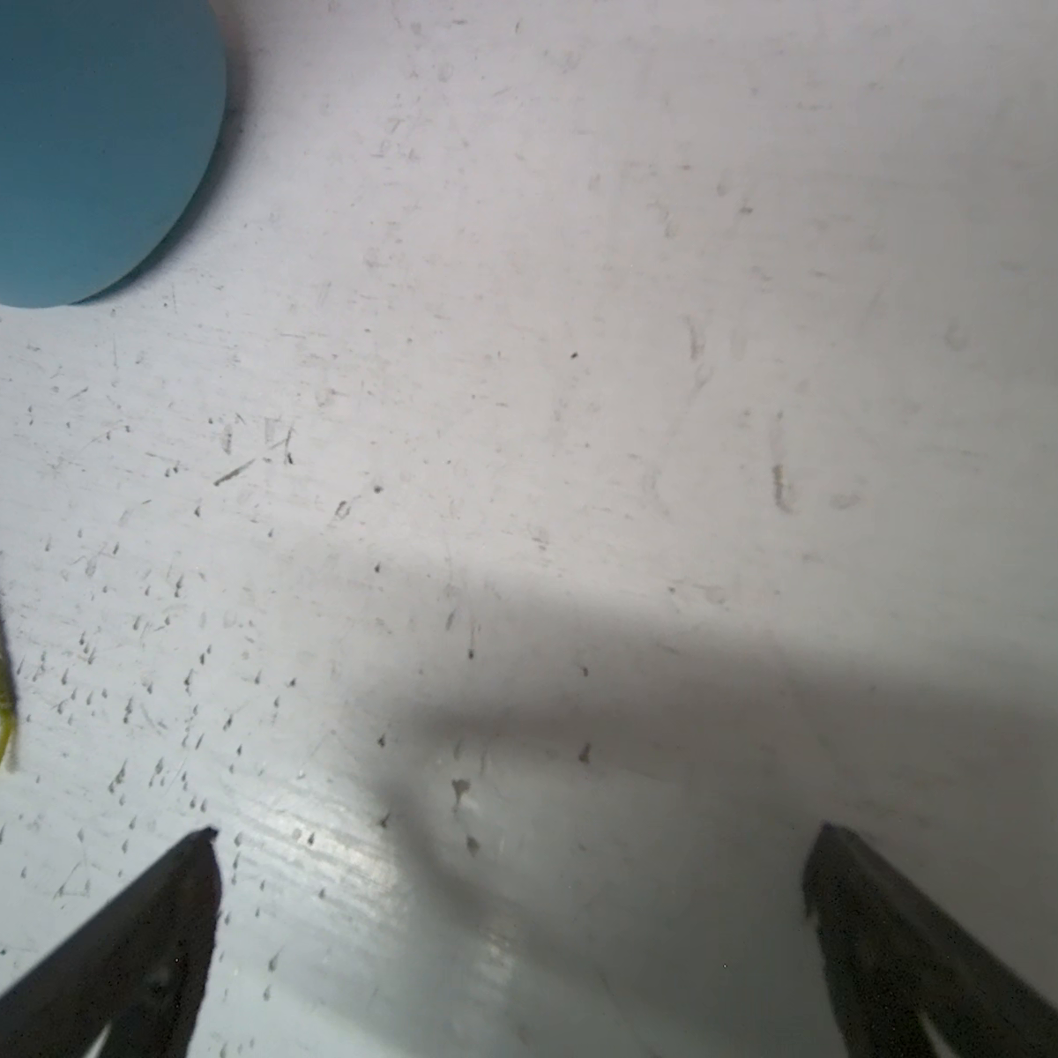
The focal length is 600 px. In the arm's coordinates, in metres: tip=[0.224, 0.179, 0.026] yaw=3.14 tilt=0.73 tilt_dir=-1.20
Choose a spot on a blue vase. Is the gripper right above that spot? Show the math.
Blue vase: pixel (1, 134)
Spot straight below the gripper: (541, 828)
Error right in the image ≈ -0.098 m
Error up in the image ≈ 0.127 m
Image right, in the arm's axes = (cos(yaw), sin(yaw)) = (cos(3.14), sin(3.14)) = (-1.000, 0.002)
Image up, in the arm's axes = (-sin(yaw), cos(yaw)) = (-0.002, -1.000)
Move = error right * image right + error up * image up = -0.098 * (-1.000, 0.002) + 0.127 * (-0.002, -1.000) = (0.098, -0.127) m
New position = tip + move = (0.224, 0.179) + (0.098, -0.127) = (0.322, 0.052) m
Distance to move = sqrt(0.098^2 + (-0.127)^2) = 0.160 m
Lined up (within 0.02 m)? 0.160 >= 0.02, so no
